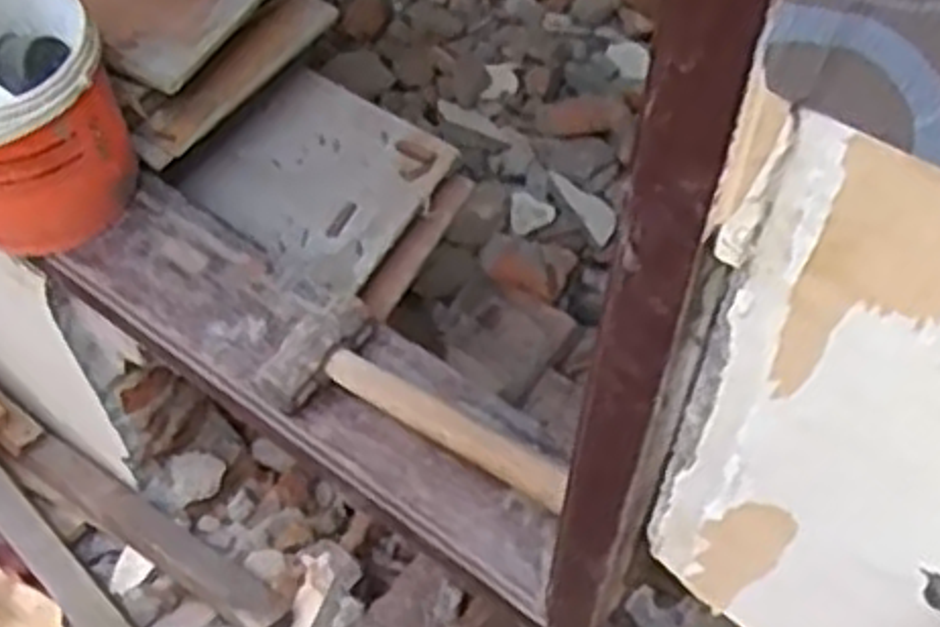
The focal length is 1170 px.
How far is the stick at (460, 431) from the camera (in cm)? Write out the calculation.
Edges: (333, 355), (566, 493)
Physical span ≈ 20.2 cm
Span in the image = √((566 − 333)² + (493 − 355)²) = 271 px
Distance from the camera = focal length × physical span ÷ span in the image = 1170 × 20.2 ÷ 271 = 87.2 cm
